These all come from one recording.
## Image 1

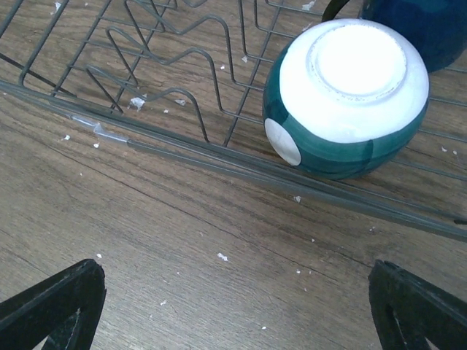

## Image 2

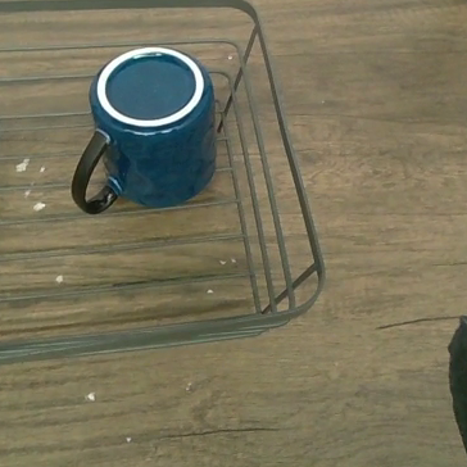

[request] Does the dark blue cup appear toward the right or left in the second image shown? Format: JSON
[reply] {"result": "left"}
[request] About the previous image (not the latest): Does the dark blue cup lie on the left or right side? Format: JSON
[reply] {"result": "right"}
